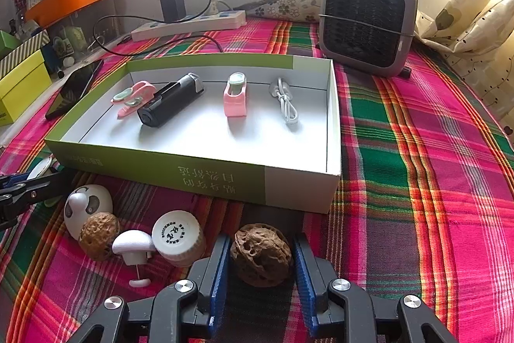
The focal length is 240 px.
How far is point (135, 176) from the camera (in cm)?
15.2
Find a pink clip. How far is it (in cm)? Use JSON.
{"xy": [138, 95], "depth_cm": 20.9}
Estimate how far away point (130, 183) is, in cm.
16.0
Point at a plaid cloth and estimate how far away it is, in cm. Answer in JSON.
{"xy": [436, 213], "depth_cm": 13.3}
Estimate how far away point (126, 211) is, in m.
0.146
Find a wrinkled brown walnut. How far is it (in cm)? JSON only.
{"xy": [259, 249], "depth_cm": 10.3}
